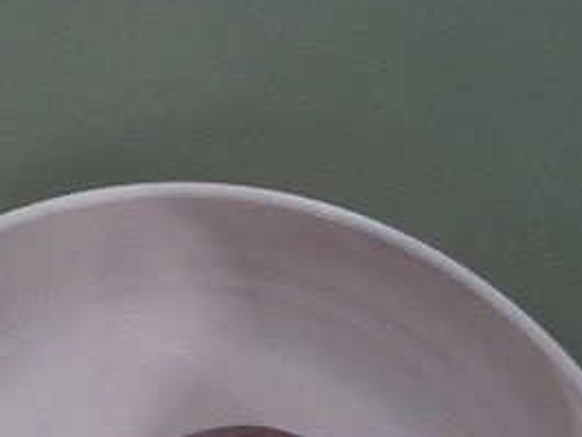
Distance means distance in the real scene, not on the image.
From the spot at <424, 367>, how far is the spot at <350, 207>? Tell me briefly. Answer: About 1.5 inches, straight-line.
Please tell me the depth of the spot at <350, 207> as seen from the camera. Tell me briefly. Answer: That's 9.1 inches.
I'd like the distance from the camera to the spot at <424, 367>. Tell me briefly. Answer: 8.6 inches.
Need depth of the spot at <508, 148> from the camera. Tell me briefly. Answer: Approximately 9.3 inches.
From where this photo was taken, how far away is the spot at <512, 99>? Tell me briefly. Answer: Around 9.4 inches.
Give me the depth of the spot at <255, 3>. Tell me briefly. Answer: Its depth is about 9.2 inches.
